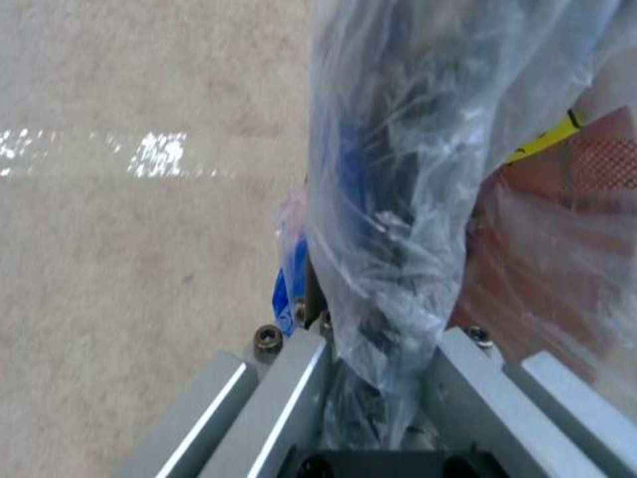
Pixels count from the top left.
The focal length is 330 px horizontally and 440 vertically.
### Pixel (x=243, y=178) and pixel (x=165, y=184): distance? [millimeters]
103 mm

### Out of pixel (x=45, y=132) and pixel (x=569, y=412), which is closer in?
pixel (x=569, y=412)

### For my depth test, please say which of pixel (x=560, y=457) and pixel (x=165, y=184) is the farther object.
pixel (x=165, y=184)

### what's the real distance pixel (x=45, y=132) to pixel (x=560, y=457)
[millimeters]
527 mm

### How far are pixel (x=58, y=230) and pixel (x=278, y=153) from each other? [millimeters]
289 mm

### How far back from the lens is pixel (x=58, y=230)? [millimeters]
403 mm

